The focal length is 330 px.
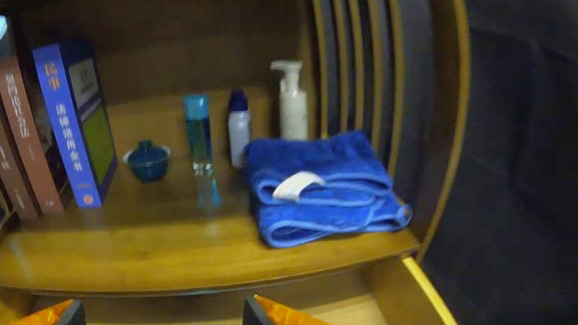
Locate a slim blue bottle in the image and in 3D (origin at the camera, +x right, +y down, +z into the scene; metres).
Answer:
(198, 136), at (-0.138, -0.046, 0.486)

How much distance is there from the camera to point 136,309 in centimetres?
35.5

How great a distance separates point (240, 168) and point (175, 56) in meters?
0.248

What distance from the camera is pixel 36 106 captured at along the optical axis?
32.8 centimetres

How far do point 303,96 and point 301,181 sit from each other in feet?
0.698

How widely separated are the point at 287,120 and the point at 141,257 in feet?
1.080

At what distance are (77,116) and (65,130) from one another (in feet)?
0.089

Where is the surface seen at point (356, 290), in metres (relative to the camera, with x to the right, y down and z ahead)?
(0.108, 0.194, 0.418)

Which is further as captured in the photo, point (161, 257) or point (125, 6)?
point (125, 6)

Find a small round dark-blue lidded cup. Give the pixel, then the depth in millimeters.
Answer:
[148, 160], 469 millimeters

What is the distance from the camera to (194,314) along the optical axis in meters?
0.363

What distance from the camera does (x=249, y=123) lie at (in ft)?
1.675

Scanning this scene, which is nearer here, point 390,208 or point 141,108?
point 390,208

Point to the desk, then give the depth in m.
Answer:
(137, 251), 0.329 m

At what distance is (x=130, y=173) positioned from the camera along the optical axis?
519mm

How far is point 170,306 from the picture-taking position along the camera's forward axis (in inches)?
14.58

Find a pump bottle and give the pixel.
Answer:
[292, 99]

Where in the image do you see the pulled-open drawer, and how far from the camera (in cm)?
(420,296), 31.4 cm

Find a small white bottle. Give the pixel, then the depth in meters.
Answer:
(239, 129), 0.506 meters

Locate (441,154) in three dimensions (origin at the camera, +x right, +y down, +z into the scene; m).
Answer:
(0.159, -0.010, 0.308)

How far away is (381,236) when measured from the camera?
372mm

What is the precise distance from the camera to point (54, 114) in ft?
1.089

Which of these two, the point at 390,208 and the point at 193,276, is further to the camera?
the point at 390,208
